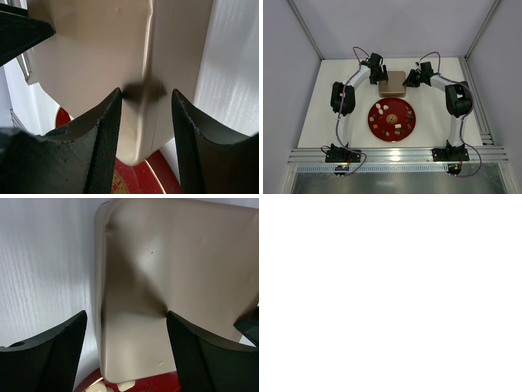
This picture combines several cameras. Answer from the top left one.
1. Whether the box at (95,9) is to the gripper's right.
No
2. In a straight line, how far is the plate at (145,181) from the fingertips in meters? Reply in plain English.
That's about 0.172 meters.
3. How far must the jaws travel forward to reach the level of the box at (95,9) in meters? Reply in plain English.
0.042 meters more.
